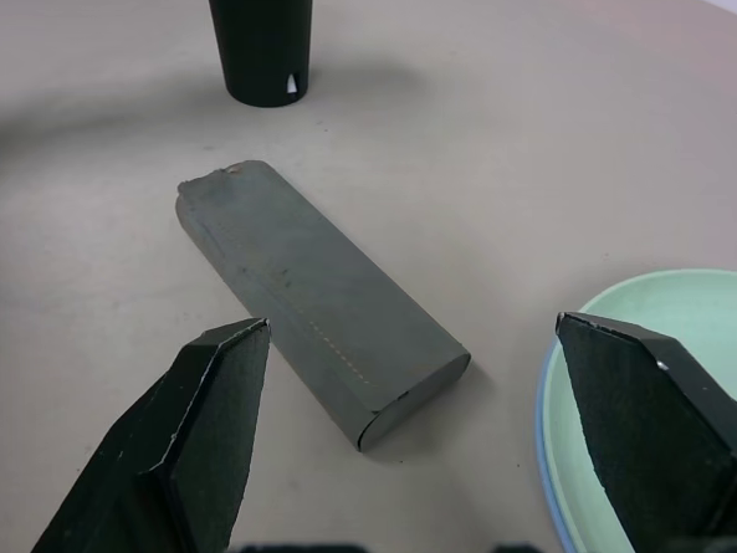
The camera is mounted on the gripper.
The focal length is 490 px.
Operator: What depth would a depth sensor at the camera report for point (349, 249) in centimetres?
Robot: 22.0
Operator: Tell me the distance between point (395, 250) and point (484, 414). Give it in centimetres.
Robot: 9.8
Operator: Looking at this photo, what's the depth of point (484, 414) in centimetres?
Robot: 20.3
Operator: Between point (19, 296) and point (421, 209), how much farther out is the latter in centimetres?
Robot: 6.3
